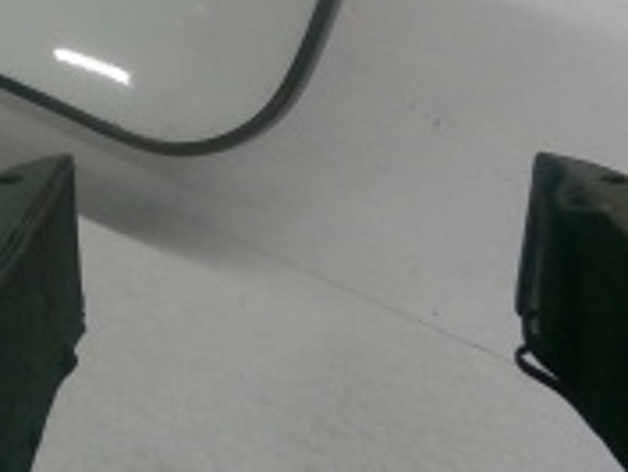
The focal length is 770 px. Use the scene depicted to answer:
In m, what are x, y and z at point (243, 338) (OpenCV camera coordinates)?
(-0.017, 0.023, 0.180)

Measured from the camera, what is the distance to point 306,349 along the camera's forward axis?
0.596ft

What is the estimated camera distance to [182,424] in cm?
16.5

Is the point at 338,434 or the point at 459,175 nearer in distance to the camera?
the point at 338,434

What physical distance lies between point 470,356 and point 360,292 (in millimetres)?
29

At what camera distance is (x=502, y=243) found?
0.214 m

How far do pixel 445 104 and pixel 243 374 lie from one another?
0.116 m

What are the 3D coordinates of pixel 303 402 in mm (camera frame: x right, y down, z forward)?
(-3, 36, 174)

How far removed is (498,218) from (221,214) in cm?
7.7

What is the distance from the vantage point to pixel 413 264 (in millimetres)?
204

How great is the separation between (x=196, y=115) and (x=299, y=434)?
0.240 ft

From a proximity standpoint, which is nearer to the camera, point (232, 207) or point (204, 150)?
point (204, 150)

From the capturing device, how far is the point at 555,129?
9.77 inches

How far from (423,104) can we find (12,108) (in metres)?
0.125

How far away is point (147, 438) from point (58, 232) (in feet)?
0.279

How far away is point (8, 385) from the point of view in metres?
0.071

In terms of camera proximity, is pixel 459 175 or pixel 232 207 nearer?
pixel 232 207

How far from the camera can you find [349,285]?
0.641ft

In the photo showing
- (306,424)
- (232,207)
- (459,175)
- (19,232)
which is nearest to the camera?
(19,232)

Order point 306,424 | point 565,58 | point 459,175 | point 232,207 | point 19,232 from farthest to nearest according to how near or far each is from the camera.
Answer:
point 565,58, point 459,175, point 232,207, point 306,424, point 19,232

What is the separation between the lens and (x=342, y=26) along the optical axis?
0.263 meters

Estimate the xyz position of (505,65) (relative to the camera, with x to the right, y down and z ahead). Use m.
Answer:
(0.064, -0.058, 0.265)

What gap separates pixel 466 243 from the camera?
21.2cm
